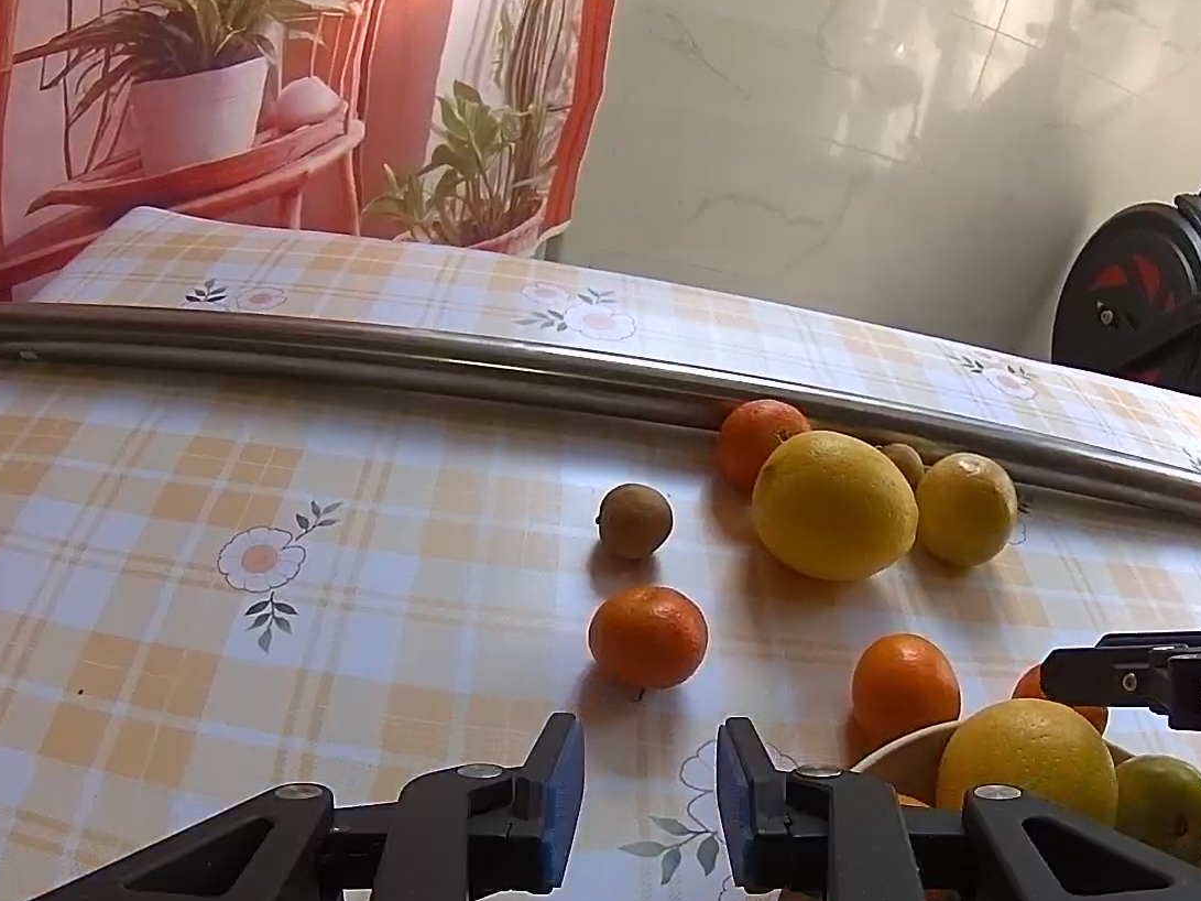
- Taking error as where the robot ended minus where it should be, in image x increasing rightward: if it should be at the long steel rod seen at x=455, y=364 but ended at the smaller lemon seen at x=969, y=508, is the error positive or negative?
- Positive.
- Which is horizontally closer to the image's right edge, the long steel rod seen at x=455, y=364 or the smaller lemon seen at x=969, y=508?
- The smaller lemon.
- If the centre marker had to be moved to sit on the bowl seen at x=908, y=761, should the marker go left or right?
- Right.
